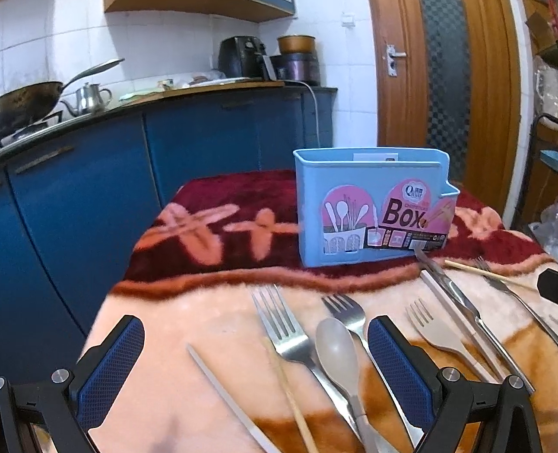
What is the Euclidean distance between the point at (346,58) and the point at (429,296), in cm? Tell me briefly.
157.1 cm

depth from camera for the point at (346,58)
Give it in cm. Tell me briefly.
Around 133.3 cm.

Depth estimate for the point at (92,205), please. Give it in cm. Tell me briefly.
Somewhere near 53.3 cm.

